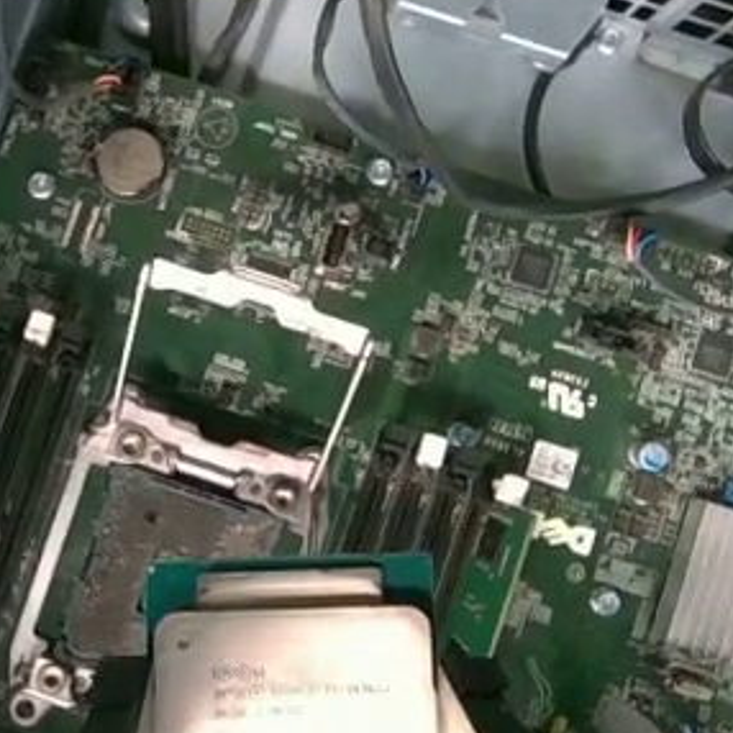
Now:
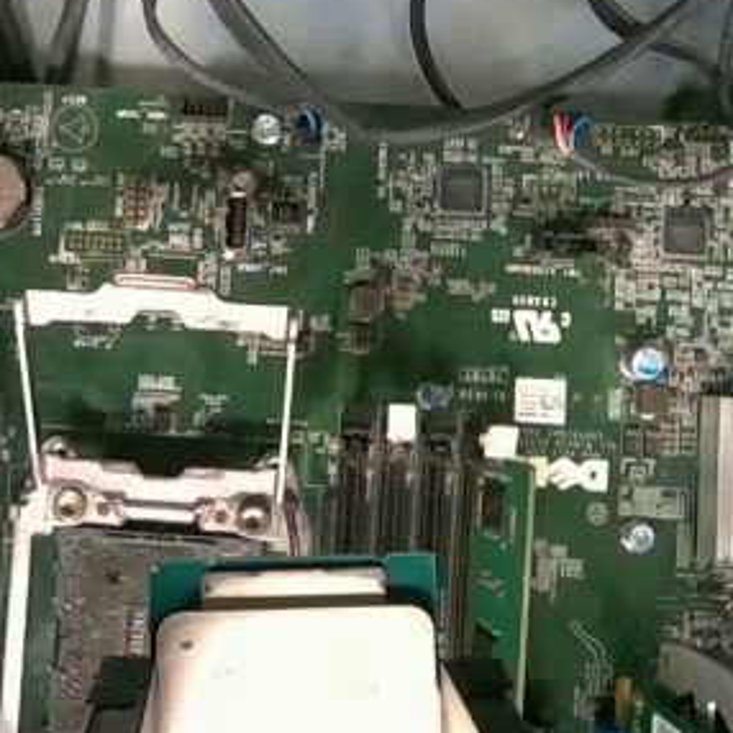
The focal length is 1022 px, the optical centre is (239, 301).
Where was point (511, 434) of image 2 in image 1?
[522, 485]
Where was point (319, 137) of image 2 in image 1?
[424, 190]
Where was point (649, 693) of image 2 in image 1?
out of view
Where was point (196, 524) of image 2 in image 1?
[233, 490]
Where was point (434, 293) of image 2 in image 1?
[486, 348]
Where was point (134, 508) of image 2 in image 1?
[185, 463]
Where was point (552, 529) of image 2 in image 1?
[535, 575]
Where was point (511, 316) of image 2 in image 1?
[546, 386]
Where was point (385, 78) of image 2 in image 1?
[491, 152]
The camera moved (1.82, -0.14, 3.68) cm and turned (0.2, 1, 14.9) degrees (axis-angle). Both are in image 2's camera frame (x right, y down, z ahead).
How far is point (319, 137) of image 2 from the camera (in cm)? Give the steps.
Same point in image 1: (424, 190)
Lens distortion: small
Without the rotation = (424, 190) rotated by (-0.2, -1, -14.9) degrees = (372, 152)
Shift in x = 372 - 319 = 53 px
Pixels from centre = 372 - 239 = 133 px
Depth = (focal length · move right - pixels from centre · move ahead) / shift = (1022 · 1.82 - 133 · 3.68) / 53 = (1860.04 - 489.44) / 53 = 1370.6 / 53 = 25.9 cm
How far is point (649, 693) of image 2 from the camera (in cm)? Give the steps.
Same point in image 1: out of view, so can't triangulate
Depth ≈ 23.2 cm
